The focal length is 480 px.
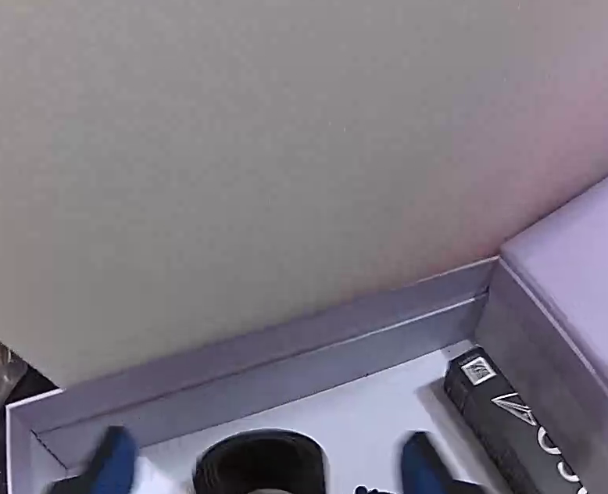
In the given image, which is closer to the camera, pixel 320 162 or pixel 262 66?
pixel 262 66

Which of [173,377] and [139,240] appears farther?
[173,377]

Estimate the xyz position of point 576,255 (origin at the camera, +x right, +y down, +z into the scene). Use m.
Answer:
(0.121, 0.000, 0.189)

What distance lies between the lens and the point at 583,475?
6.42 inches

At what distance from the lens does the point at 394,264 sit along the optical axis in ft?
0.60

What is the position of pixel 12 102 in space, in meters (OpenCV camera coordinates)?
(-0.043, -0.023, 0.060)

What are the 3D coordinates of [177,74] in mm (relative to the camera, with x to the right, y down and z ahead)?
(-20, -29, 73)

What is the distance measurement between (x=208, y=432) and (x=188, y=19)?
18.1cm

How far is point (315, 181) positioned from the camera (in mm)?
118

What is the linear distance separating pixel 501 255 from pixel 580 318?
49mm

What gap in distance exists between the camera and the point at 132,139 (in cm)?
8.0

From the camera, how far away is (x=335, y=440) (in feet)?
0.65

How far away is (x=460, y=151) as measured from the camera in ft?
0.44

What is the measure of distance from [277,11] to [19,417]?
0.17 m

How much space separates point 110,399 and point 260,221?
0.10 m

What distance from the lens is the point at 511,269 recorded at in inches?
7.88

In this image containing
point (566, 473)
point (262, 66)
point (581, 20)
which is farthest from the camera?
point (566, 473)

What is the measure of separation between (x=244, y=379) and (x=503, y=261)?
0.13 m

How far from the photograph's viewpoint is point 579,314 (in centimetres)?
17.3

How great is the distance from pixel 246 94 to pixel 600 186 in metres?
0.20

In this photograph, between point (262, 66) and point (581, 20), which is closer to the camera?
point (262, 66)

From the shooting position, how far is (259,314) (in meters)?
0.17

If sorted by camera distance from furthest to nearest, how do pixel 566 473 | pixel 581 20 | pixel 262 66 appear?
pixel 566 473, pixel 581 20, pixel 262 66
